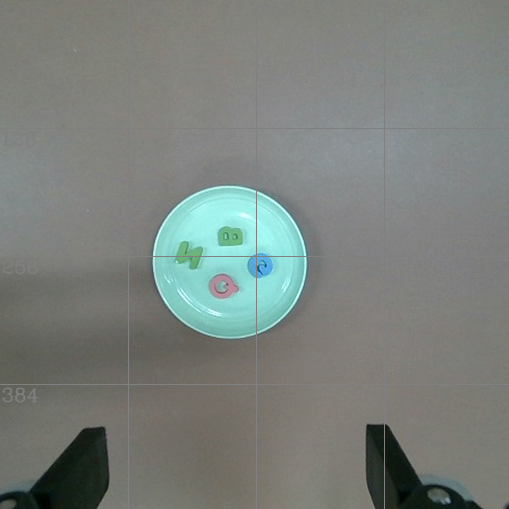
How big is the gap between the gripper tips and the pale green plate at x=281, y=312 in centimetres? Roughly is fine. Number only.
41

